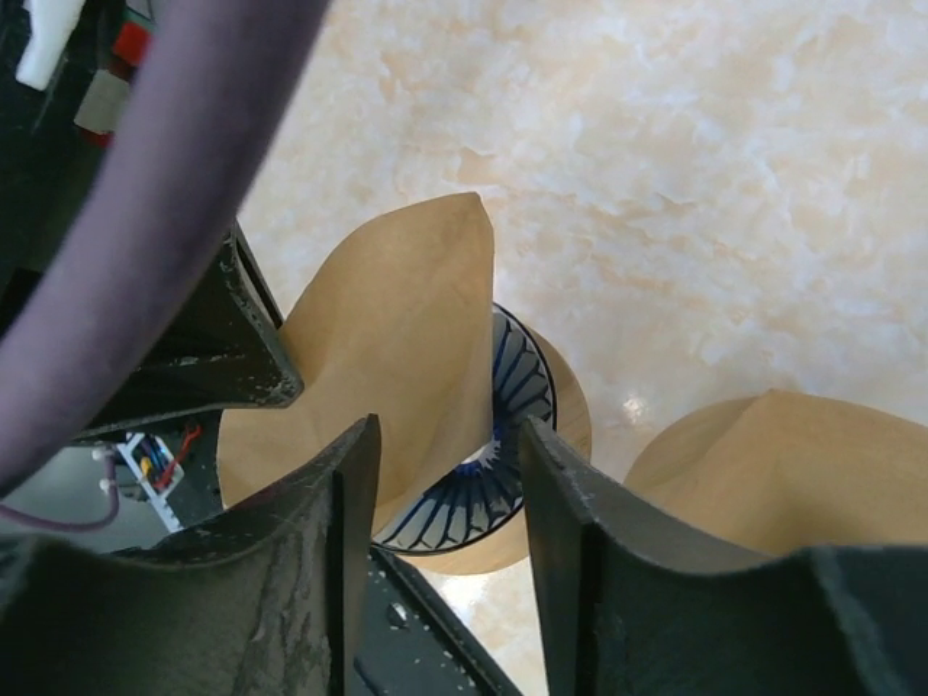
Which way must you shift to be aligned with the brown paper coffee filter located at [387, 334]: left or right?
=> left
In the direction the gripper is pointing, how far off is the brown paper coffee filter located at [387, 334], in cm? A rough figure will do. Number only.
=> 5
